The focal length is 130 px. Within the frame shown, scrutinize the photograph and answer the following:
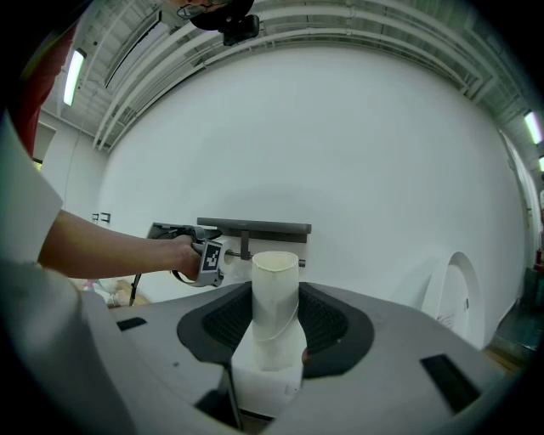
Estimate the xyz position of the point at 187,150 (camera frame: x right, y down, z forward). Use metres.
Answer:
(-0.420, -0.329, 0.522)

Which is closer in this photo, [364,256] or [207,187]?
[364,256]

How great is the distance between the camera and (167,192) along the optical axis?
0.51m

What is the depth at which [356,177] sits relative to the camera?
13.28 inches

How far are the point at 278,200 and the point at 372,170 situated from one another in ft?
1.03

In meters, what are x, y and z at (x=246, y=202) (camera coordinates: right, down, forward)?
(-0.082, -0.047, 0.398)

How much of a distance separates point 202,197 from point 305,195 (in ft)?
1.20

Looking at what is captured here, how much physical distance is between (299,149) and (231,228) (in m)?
0.32

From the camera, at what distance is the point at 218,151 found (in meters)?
0.47

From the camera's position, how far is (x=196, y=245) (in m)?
0.22

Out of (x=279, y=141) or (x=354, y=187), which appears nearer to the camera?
(x=354, y=187)

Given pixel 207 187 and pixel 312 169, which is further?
pixel 207 187

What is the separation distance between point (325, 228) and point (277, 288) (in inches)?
11.24

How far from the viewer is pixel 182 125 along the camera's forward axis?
0.60 m

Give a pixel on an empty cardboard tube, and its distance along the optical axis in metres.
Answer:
[276,293], 0.090 metres

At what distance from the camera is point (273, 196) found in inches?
15.06

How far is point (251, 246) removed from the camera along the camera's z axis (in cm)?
37.1

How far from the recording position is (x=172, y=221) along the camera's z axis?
1.533 feet
